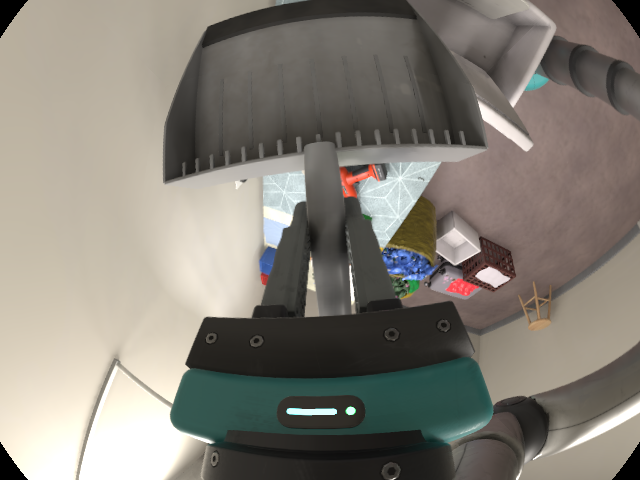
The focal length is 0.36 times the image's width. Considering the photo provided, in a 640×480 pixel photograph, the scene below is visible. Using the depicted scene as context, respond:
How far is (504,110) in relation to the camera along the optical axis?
218 millimetres

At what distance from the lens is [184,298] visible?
2.263 feet

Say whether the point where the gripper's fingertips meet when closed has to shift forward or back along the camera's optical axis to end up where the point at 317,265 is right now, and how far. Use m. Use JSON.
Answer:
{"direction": "back", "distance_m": 0.035}

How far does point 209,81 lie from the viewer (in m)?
0.17

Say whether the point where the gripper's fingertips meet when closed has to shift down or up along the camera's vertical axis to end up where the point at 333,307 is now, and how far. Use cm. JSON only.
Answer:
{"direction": "down", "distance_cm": 6.3}

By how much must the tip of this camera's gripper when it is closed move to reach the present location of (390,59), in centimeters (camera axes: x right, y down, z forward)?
(6.0, -14.6, -0.8)

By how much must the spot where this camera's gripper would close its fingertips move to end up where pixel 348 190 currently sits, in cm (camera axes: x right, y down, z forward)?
(10.0, -16.1, 66.2)

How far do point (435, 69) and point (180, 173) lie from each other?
0.25 meters

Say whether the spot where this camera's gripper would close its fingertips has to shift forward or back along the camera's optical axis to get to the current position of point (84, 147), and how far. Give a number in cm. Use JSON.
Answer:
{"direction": "forward", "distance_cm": 3.1}

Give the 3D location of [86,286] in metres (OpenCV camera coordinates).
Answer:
(-0.456, 0.091, 0.270)

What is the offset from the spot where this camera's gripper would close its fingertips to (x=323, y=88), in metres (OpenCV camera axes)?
(-0.003, -0.109, 0.002)

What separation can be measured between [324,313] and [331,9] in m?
0.29

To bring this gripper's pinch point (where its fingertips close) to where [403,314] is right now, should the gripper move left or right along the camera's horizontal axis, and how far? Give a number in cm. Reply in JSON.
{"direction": "right", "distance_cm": 1.8}

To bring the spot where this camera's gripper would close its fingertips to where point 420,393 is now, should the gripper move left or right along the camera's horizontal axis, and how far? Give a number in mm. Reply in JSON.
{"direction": "right", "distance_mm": 17}

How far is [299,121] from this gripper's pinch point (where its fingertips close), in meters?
0.08

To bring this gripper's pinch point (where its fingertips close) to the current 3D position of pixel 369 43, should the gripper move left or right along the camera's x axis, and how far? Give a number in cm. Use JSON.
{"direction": "right", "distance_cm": 4.2}

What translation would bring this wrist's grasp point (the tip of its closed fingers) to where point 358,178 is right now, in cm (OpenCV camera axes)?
(13.1, -19.5, 61.4)

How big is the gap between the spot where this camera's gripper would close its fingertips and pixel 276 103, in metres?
0.11

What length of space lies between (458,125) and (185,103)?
0.24 metres

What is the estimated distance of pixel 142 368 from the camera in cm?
48.8
